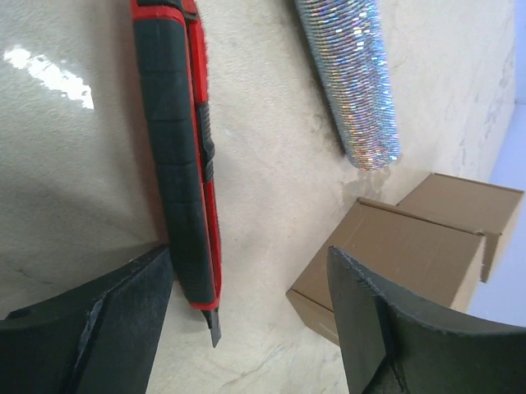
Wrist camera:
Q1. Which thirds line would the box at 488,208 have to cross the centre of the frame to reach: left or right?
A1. left

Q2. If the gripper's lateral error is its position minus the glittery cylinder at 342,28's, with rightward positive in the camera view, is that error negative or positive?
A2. negative

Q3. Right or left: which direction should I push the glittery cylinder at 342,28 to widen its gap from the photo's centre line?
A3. right

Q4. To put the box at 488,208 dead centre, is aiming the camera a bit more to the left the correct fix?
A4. no

